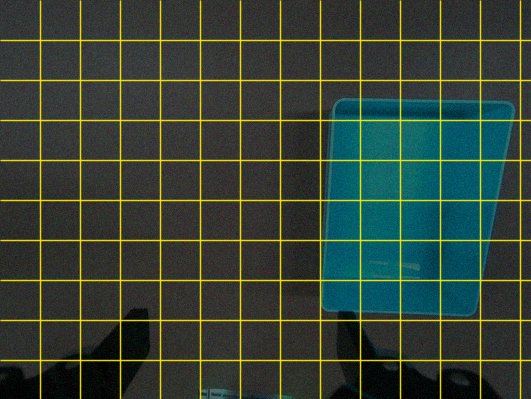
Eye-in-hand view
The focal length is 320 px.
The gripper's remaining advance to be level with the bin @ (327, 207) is 30.1cm.
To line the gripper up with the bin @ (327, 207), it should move 10.1cm right and 1.4cm up.
